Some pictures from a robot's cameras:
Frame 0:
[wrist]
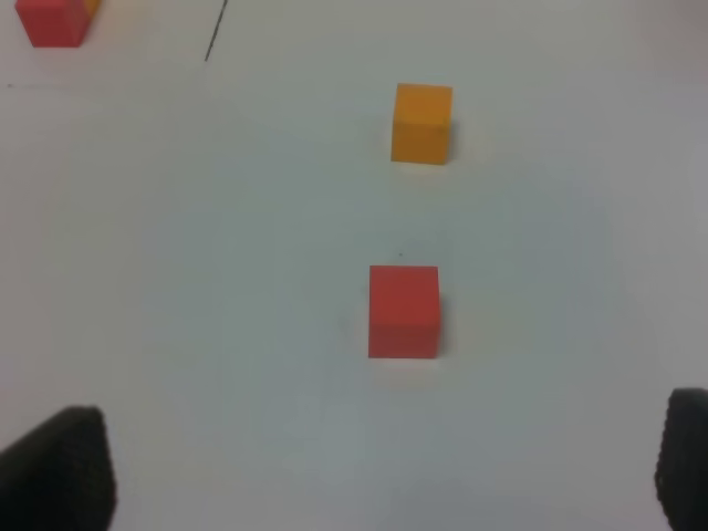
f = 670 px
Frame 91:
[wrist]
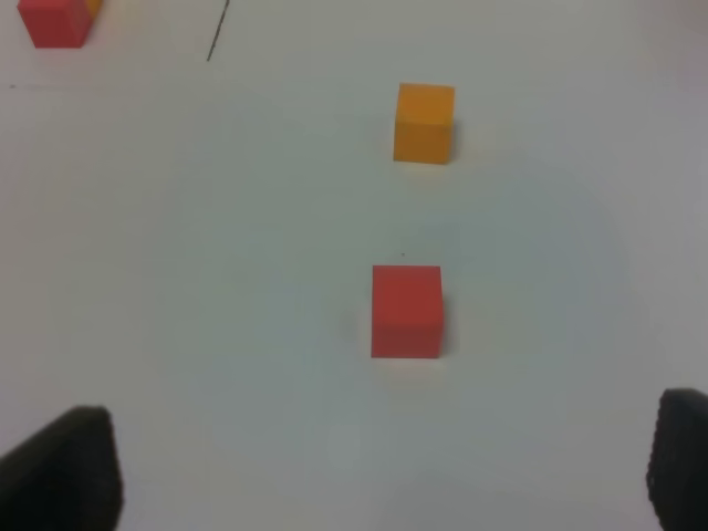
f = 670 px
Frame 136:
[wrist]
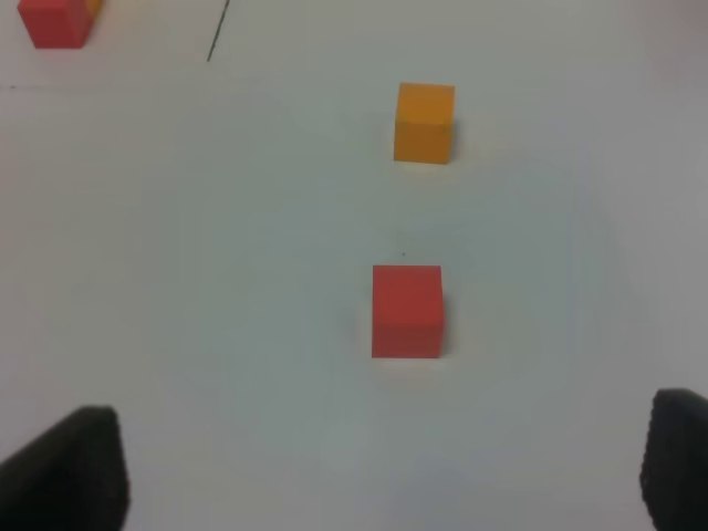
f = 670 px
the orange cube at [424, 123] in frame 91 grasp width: 4.0 cm
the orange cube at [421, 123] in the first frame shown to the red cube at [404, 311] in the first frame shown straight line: 16.4 cm
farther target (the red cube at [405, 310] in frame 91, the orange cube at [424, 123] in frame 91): the orange cube
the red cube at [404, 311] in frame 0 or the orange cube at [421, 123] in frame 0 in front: the red cube
